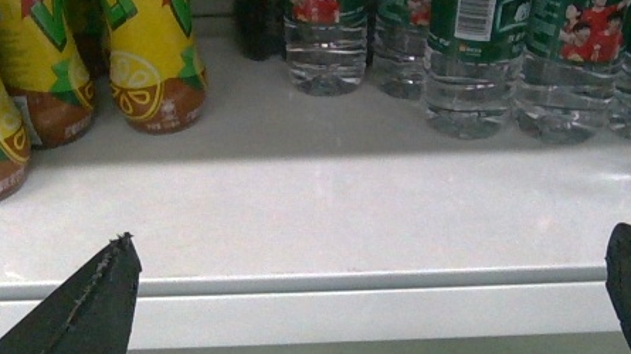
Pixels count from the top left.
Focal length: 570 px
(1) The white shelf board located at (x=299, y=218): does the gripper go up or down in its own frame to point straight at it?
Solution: The gripper should go down.
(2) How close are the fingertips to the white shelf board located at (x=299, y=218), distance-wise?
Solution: The gap is 8.8 inches.
